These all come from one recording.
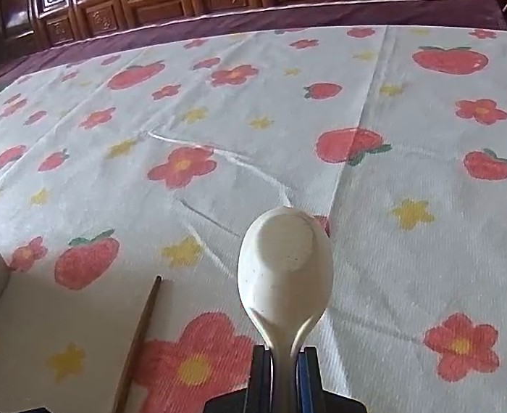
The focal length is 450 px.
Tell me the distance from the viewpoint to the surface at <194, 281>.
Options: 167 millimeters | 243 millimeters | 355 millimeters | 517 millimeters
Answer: 243 millimeters
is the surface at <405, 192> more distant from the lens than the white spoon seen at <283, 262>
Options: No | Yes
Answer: Yes
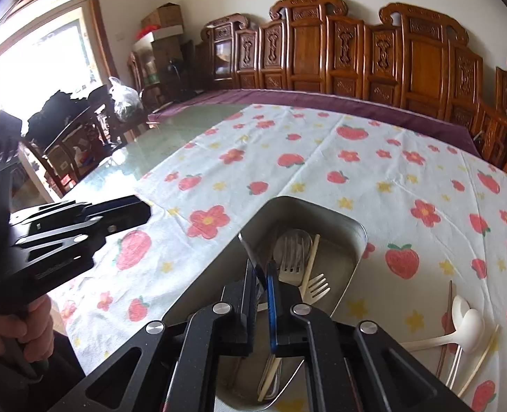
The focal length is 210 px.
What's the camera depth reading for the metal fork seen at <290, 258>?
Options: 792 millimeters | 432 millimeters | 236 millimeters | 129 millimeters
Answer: 236 millimeters
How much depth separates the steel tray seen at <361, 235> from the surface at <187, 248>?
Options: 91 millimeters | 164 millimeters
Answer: 91 millimeters
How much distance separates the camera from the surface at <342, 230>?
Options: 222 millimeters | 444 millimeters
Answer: 222 millimeters
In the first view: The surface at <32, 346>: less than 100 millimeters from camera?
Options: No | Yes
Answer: No
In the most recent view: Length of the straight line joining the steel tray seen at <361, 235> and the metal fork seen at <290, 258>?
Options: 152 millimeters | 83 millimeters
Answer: 83 millimeters
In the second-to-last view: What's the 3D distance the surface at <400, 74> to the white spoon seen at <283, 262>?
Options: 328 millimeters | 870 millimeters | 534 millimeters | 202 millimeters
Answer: 328 millimeters
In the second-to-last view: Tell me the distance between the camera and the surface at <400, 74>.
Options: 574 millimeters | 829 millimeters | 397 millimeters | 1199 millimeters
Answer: 397 millimeters
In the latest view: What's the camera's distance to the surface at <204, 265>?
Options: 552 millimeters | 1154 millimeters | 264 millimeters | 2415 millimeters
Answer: 264 millimeters
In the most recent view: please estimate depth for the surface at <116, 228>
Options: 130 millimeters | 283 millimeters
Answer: 130 millimeters
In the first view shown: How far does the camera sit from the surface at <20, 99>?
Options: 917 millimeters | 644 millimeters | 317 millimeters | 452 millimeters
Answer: 644 millimeters
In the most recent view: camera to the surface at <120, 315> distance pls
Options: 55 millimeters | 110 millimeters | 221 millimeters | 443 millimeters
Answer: 221 millimeters
